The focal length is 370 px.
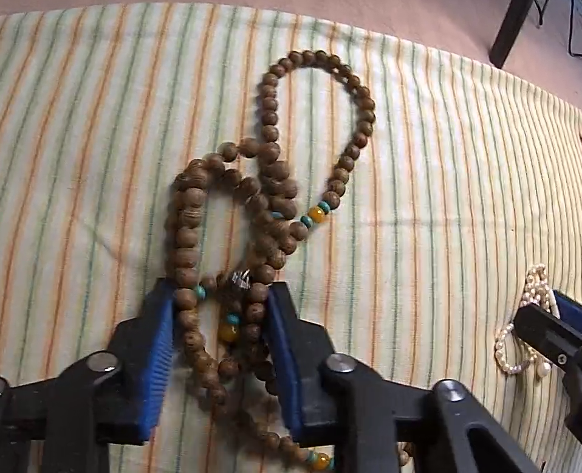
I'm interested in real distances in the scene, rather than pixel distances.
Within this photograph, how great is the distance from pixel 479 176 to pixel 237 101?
126 mm

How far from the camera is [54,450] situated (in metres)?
0.047

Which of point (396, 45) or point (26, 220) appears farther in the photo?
point (396, 45)

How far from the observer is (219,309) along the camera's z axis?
118 millimetres

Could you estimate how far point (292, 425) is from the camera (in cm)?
7.2

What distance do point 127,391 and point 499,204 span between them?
183 mm

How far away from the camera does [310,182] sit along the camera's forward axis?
0.139 meters

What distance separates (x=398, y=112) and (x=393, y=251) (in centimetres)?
6.6

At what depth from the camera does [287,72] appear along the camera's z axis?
0.148 m

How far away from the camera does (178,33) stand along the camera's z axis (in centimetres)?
13.5

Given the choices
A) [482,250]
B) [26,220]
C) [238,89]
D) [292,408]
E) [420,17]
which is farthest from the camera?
[420,17]

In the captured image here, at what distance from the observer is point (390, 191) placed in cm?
15.1

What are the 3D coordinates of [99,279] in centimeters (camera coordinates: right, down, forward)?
(-6.0, 1.5, 10.7)

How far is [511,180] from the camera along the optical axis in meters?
0.183

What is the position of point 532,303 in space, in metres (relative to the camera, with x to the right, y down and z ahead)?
(0.125, 0.037, 0.161)

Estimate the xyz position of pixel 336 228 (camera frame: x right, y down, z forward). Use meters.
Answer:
(0.017, -0.003, 0.139)

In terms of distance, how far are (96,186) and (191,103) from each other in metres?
0.048

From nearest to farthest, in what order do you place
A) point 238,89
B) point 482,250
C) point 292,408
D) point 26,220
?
point 292,408 < point 26,220 < point 238,89 < point 482,250

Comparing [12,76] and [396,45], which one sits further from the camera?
[396,45]

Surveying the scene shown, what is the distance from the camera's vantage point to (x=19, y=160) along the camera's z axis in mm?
103

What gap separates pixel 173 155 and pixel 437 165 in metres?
0.117

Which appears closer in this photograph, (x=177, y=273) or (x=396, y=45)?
(x=177, y=273)

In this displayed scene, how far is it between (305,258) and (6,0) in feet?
0.593
